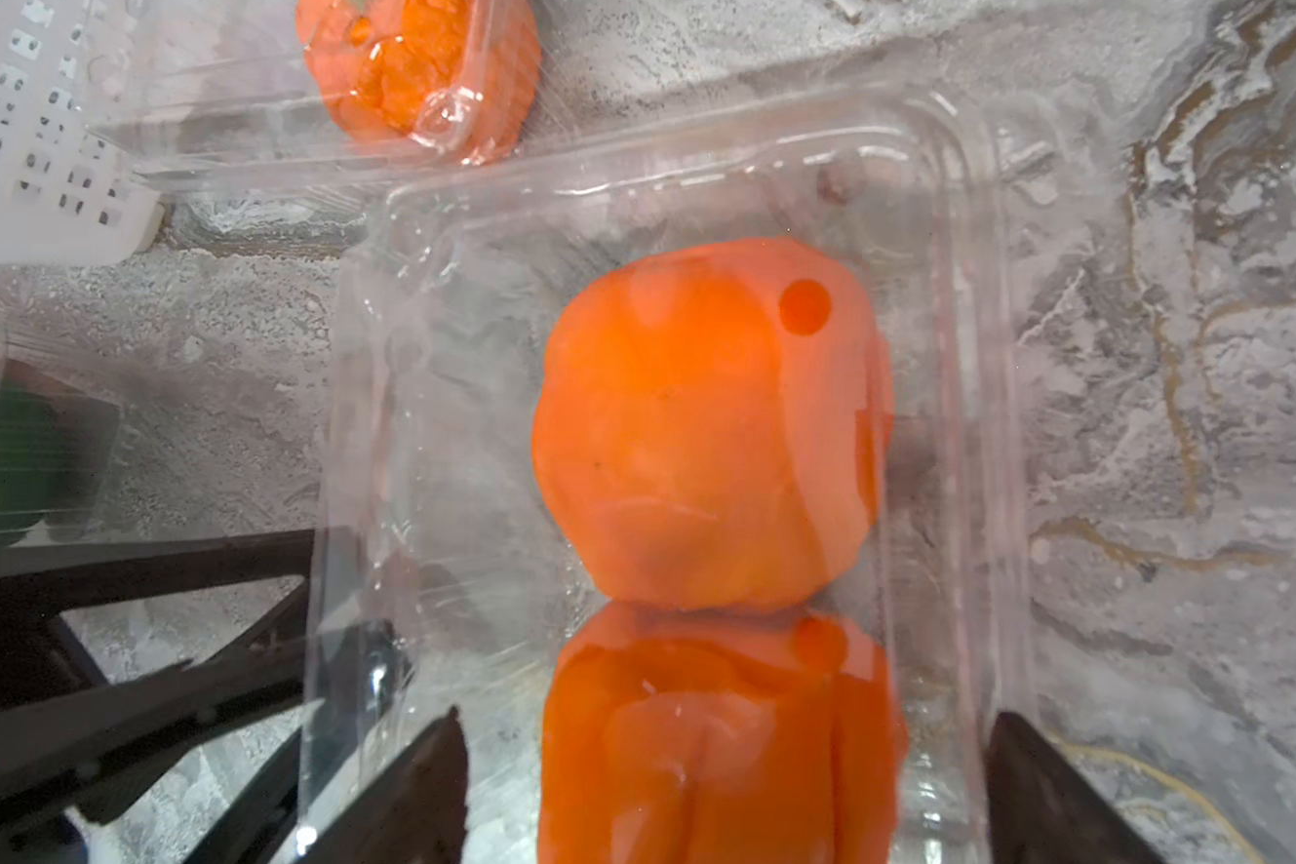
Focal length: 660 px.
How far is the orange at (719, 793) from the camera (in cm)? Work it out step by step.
Physical span: about 6.2 cm
Edge pixels: (541, 787), (896, 799)
Span in pixels = sqrt((896 - 541)^2 + (799 - 787)^2) = 355 px
Distance = focal length * physical span / span in pixels = 660 * 6.2 / 355 = 11.5 cm
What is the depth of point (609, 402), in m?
0.127
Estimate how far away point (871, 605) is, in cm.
16.1
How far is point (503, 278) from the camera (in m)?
0.211
